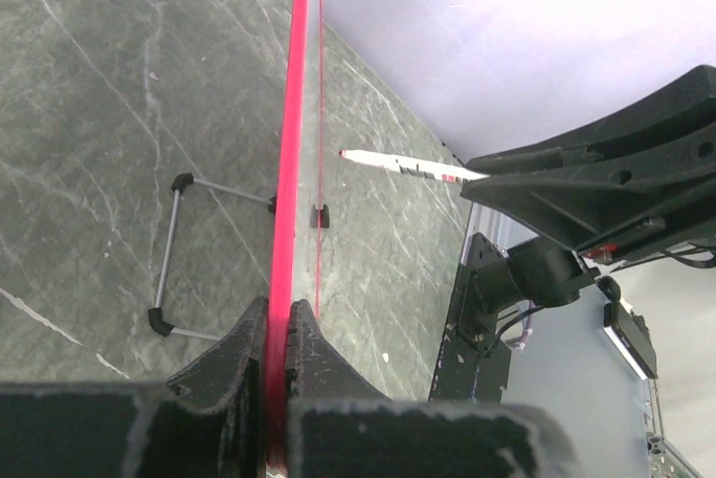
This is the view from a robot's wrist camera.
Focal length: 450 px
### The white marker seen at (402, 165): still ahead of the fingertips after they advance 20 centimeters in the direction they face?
No.

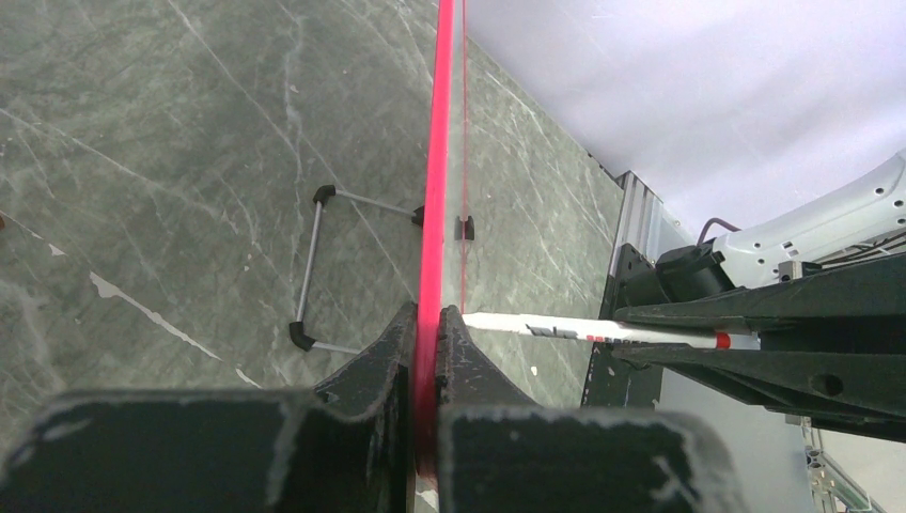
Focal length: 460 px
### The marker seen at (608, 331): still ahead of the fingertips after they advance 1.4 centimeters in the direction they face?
Yes.

